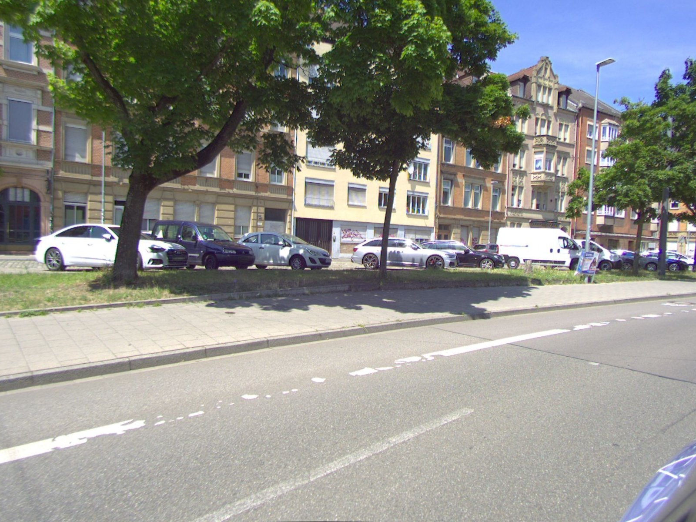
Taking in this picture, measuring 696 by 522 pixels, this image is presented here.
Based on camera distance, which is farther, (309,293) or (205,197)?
(205,197)

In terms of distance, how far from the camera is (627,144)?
1995cm

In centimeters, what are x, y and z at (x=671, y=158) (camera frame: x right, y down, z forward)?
(1561, -478, 2168)

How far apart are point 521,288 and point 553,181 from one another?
34434 millimetres

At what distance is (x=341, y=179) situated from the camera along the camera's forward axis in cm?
3153

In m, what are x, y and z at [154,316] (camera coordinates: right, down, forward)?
(-3.28, 0.91, 7.16)

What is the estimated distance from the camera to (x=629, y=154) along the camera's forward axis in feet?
68.2

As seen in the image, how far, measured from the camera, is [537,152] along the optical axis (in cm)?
4411

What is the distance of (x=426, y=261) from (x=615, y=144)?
1020 cm

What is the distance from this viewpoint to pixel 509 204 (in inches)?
1679

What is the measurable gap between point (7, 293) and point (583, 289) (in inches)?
626

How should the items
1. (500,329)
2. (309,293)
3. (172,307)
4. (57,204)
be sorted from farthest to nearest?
(57,204) → (309,293) → (500,329) → (172,307)

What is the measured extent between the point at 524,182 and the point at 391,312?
1548 inches

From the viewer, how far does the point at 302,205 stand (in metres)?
29.8

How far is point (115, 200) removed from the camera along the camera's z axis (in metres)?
27.9

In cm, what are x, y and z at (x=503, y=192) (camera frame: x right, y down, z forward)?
(1486, -630, 4219)

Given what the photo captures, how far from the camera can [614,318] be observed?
10.3 metres

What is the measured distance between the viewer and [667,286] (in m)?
17.5

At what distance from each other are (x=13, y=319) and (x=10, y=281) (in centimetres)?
304

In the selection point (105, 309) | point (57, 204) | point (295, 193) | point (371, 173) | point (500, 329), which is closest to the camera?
point (105, 309)

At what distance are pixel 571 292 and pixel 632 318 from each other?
13.3 ft

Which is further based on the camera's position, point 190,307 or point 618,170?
point 618,170

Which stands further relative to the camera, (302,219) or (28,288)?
(302,219)
